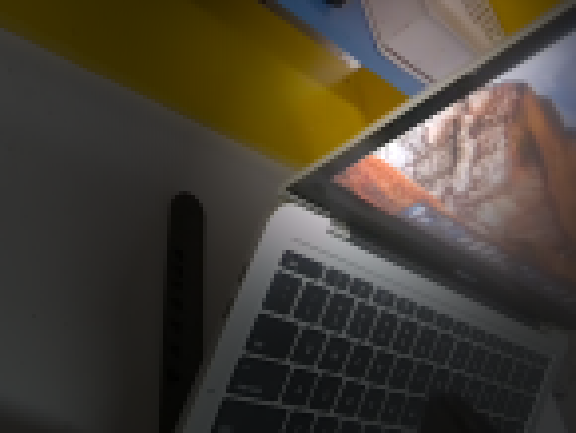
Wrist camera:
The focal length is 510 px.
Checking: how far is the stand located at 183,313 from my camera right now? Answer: The stand located at 183,313 sits 0.341 m from the camera.
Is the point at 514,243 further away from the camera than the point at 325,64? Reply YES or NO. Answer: NO.
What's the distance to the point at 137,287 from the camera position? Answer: The distance between the lens and the point at 137,287 is 0.329 m.
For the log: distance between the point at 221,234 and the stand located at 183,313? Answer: The segment joining the point at 221,234 and the stand located at 183,313 has a length of 0.082 m.
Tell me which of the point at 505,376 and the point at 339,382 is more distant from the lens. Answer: Between the point at 505,376 and the point at 339,382, the more distant from the lens is the point at 505,376.
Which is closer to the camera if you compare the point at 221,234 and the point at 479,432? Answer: In this photo, of the point at 221,234 and the point at 479,432, the one closer to the camera is the point at 479,432.
